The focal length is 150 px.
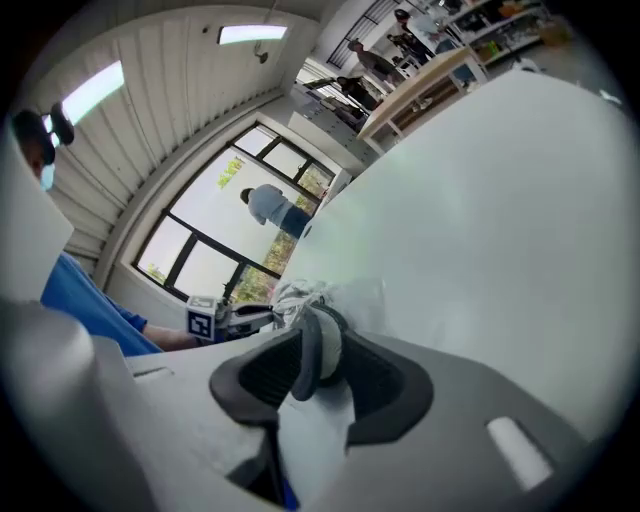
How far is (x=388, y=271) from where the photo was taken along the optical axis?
0.175 m

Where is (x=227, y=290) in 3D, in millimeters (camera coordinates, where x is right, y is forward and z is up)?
(-1376, 1989, -502)

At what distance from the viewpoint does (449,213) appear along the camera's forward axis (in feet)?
0.433

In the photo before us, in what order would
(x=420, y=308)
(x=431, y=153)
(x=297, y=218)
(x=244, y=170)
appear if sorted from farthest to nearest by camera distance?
(x=244, y=170)
(x=297, y=218)
(x=431, y=153)
(x=420, y=308)

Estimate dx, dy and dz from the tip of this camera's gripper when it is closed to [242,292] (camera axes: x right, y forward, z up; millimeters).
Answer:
(-1191, 2016, -498)

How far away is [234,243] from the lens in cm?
216.0

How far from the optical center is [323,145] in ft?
8.894

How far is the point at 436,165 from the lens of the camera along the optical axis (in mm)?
175

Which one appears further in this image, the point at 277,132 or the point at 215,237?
the point at 277,132

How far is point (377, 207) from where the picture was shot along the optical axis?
270 mm

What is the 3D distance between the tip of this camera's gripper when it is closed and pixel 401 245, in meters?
0.146

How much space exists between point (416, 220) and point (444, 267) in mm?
80

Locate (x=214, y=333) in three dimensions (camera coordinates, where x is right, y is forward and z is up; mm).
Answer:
(-215, 248, -156)

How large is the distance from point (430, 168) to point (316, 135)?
10.851ft

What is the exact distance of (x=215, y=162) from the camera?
7.063 ft

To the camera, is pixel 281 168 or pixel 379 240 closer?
pixel 379 240

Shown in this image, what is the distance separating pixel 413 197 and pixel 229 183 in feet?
9.620

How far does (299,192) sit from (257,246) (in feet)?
4.486

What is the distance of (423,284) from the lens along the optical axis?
0.127 metres

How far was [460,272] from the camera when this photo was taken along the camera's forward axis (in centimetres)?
10.0

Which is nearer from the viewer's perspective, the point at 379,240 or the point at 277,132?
the point at 379,240

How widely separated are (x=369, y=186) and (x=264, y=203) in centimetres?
160.8

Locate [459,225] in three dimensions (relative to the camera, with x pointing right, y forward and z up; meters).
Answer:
(0.137, 0.117, 0.031)

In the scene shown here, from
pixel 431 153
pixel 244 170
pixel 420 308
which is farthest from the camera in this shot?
pixel 244 170

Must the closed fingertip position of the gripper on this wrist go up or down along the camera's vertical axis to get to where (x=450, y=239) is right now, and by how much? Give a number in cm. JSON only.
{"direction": "up", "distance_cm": 7.0}

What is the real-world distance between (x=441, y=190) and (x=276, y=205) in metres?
1.784

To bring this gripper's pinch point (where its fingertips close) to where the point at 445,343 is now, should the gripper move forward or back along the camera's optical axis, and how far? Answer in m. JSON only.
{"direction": "back", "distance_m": 0.022}
